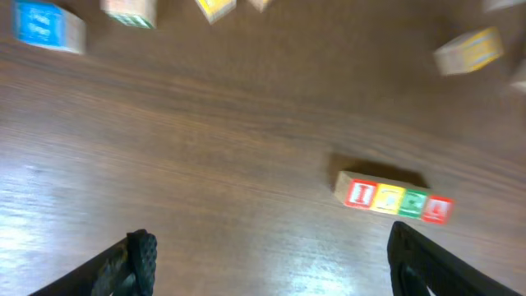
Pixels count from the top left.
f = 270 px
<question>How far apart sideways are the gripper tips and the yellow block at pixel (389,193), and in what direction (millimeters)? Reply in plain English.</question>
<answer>The horizontal offset in the image from the tool tip to the yellow block at pixel (389,193) is 128 millimeters right.</answer>
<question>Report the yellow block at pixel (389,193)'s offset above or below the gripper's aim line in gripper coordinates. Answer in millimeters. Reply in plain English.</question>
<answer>The up/down offset of the yellow block at pixel (389,193) from the tool axis, in the end effector's frame, is 87 millimeters down.</answer>
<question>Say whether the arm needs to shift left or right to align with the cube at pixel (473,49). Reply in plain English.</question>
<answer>In this image, the cube at pixel (473,49) sits on the gripper's right.</answer>
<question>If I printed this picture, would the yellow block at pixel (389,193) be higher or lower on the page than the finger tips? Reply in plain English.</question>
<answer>In the picture, the yellow block at pixel (389,193) appears higher than the finger tips.</answer>
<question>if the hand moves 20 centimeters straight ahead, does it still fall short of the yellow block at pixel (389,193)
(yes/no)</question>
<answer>No</answer>
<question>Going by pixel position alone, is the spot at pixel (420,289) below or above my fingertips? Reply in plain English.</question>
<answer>In the photo, the spot at pixel (420,289) is below the fingertips.</answer>
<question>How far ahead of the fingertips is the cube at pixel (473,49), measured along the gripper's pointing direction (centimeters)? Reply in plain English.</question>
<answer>Along the gripper's pointing direction, the cube at pixel (473,49) lies ahead of the fingertips by 18.9 centimeters.</answer>
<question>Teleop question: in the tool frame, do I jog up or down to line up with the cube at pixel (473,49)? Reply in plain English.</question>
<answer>In the end effector's frame, pointing straight at the cube at pixel (473,49) requires the gripper to move up.</answer>
